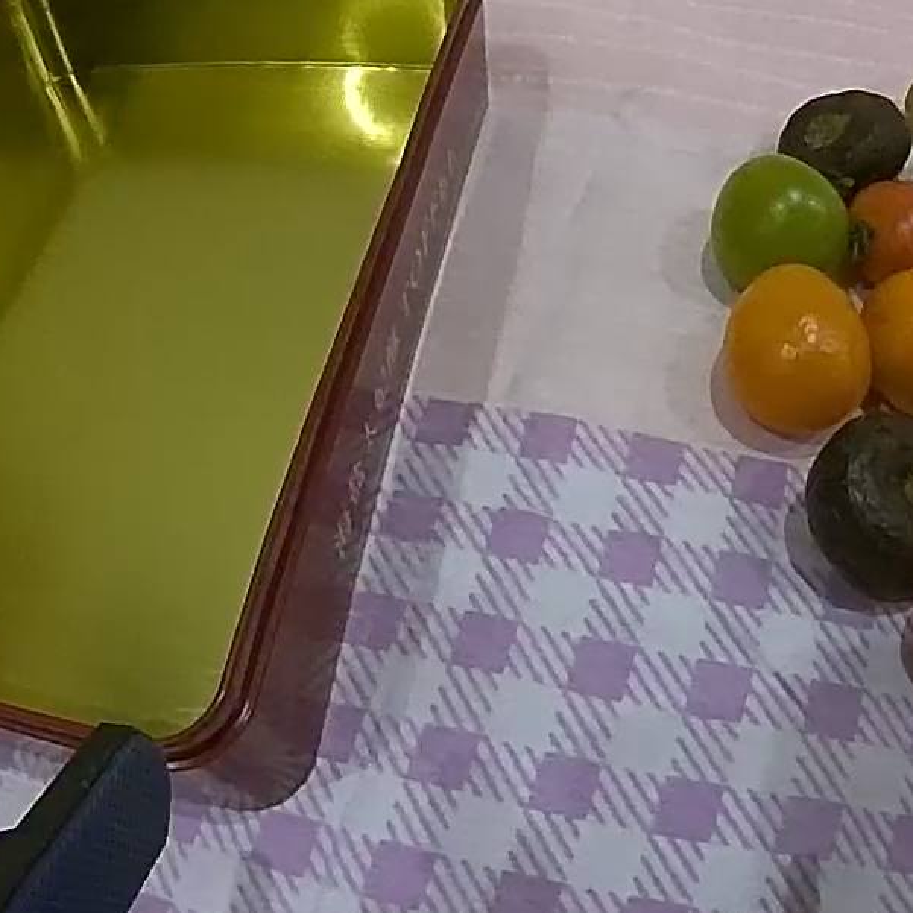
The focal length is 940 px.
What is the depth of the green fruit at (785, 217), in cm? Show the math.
Real size ≈ 3.5 cm
Edge pixels: (711, 229), (845, 208)
Size in pixels = sqrt((845 - 711)^2 + (229 - 208)^2) = 136 px
Depth = focal length * real size / size in pixels = 940 * 3.5 / 136 = 24.2 cm
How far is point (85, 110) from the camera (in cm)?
29.1
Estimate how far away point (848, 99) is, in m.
0.256
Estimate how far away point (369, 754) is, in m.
0.189
